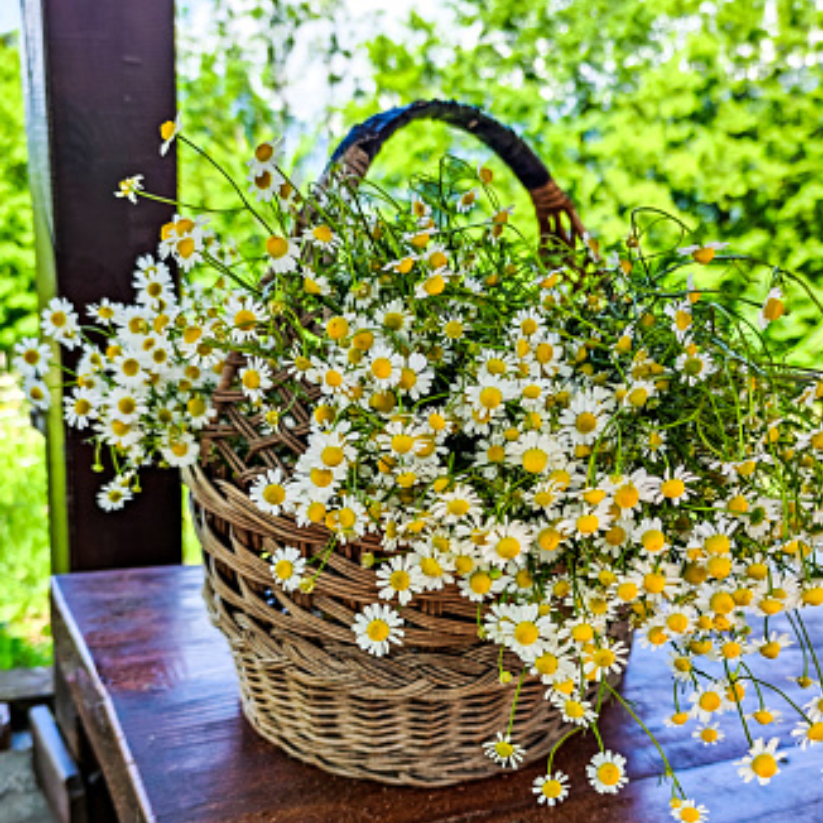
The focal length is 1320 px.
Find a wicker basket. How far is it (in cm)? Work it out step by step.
Position in the image: (314, 632)
Edges: (349, 773), (374, 117)
Size in pixels = sqrt((374 - 349)^2 + (773 - 117)^2) = 656 px
Real size ≈ 32.1 cm
Depth = focal length * real size / size in pixels = 1320 * 32.1 / 656 = 64.6 cm
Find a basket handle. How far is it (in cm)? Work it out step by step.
Position in the image: (488, 135)
Edges: (362, 122), (584, 228)
Size in pixels = sqrt((584 - 362)^2 + (228 - 122)^2) = 246 px
Real size ≈ 13.8 cm
Depth = focal length * real size / size in pixels = 1320 * 13.8 / 246 = 74.0 cm
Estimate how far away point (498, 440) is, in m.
0.564
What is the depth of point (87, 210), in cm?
96.1
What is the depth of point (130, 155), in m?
0.955
